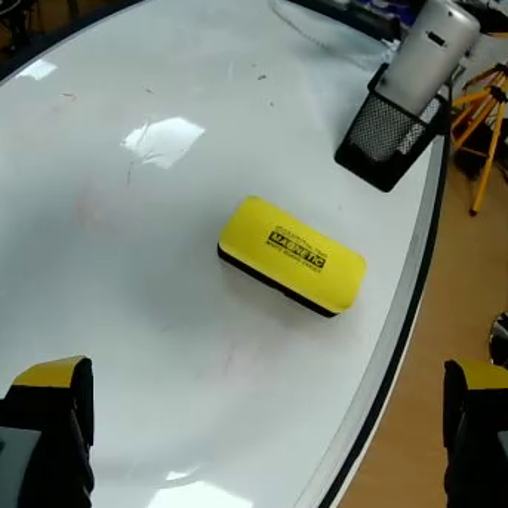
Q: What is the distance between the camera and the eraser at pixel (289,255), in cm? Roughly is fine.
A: 23
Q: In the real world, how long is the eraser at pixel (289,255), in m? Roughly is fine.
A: 0.11
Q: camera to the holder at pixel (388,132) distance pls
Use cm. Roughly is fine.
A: 26
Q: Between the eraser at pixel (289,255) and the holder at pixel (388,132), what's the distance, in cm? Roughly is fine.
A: 15
